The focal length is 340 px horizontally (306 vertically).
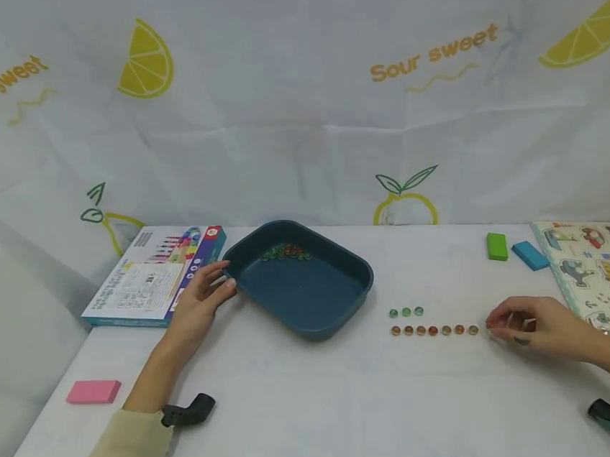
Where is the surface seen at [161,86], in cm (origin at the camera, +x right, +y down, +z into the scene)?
(-20.9, -23.2, 50.8)

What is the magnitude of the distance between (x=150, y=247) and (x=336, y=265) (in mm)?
354

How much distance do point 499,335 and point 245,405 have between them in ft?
1.196

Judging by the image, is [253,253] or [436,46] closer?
[436,46]

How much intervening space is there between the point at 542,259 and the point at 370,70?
1.512 ft

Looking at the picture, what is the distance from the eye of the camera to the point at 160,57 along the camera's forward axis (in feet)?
1.558

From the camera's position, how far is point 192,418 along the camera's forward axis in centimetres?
45.1

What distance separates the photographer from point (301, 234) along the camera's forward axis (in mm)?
649

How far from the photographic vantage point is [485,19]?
39.2cm

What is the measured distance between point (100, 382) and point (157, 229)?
0.310 meters

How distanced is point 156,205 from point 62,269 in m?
0.209

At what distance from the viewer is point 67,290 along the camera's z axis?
582 millimetres

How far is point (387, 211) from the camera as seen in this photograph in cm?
64.6

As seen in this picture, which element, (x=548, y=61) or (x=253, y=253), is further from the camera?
(x=253, y=253)

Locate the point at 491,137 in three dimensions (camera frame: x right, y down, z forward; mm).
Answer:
(312, -169, 531)

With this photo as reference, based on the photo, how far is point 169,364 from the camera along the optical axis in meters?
0.465

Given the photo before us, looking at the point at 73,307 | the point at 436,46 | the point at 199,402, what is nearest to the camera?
the point at 436,46

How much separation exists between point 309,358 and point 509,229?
18.15 inches

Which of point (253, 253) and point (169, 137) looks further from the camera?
point (253, 253)

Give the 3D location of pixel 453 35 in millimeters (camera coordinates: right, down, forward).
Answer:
(188, -272, 403)

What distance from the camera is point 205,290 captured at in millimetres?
577

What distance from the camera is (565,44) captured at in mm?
420

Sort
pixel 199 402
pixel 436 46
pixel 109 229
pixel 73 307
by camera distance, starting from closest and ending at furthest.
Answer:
pixel 436 46, pixel 199 402, pixel 73 307, pixel 109 229
